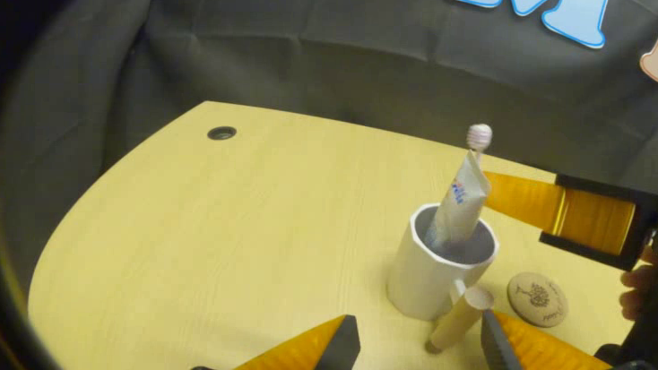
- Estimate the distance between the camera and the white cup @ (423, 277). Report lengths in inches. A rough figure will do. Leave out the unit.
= 8
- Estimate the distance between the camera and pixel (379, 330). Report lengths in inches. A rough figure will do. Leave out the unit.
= 9
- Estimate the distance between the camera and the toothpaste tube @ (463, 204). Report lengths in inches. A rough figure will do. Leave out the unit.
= 7
